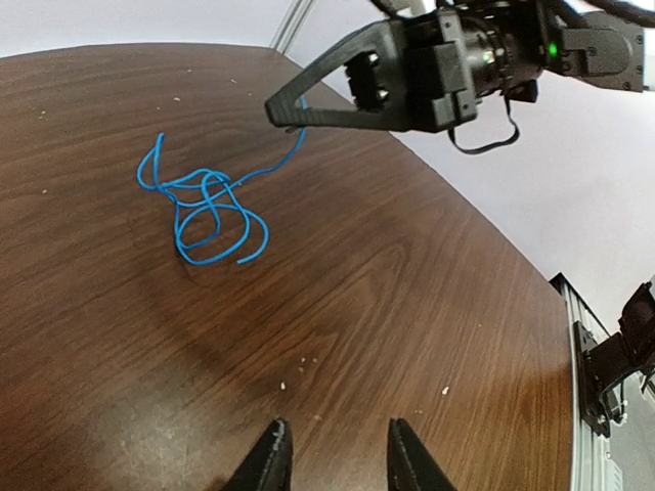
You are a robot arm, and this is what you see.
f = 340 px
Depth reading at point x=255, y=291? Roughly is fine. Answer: ~21 cm.
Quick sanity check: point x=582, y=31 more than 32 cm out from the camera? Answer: No.
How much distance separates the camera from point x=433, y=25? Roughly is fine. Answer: ~15 cm.
